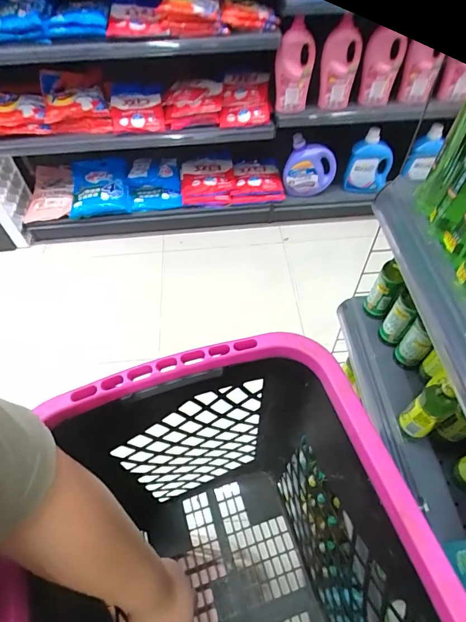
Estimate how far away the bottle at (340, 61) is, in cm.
150.5
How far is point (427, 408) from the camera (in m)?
0.450
